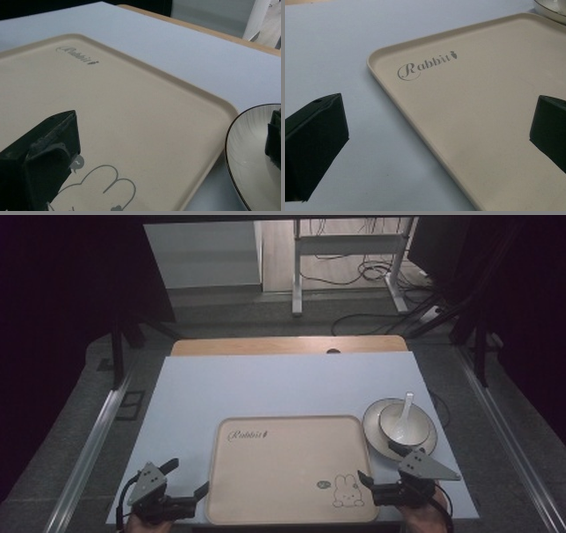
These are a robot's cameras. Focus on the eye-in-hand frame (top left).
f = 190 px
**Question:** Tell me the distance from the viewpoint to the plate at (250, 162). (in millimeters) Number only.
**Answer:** 182

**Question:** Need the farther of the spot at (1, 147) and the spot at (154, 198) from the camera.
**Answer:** spot at (1, 147)

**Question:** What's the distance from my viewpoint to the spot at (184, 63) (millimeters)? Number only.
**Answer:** 344

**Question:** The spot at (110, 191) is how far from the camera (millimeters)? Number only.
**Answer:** 168

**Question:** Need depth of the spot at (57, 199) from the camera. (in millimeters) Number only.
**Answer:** 165

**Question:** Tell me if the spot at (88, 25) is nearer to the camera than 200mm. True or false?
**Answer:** False

